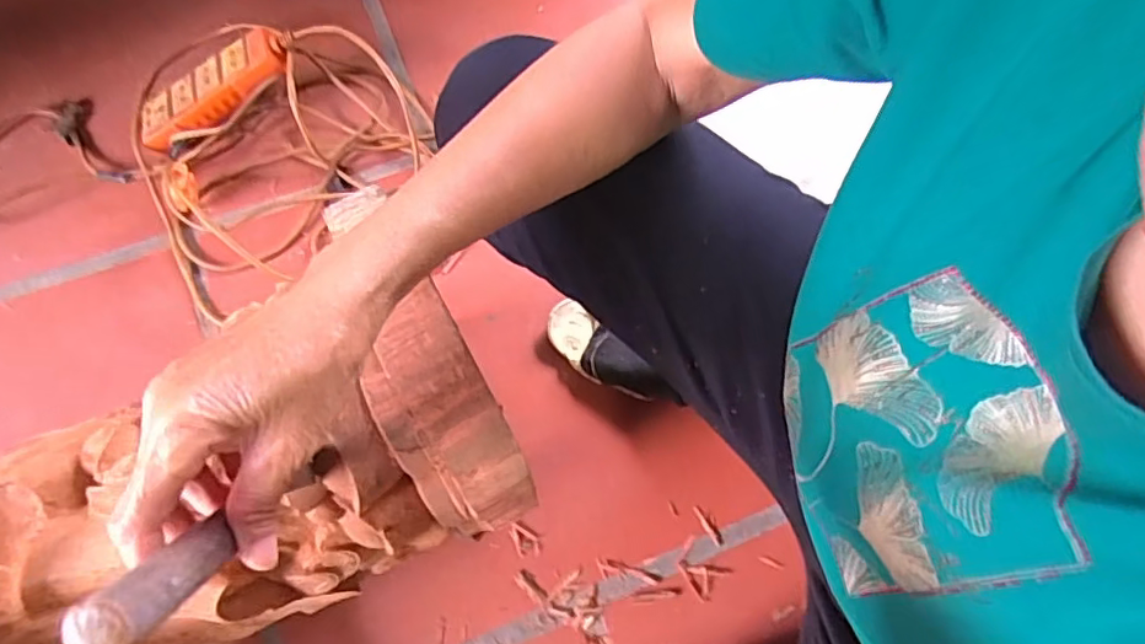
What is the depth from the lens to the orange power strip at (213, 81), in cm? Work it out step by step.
Edge pixels: (140, 140), (284, 45)
Real span across the line of sight ~ 19.5 cm
Span in pixels = sqrt((284 - 140)**2 + (140 - 45)**2) = 173 px
Focal length ~ 690 px
Depth = focal length * real span / span in pixels = 690 * 19.5 / 173 = 77.8 cm
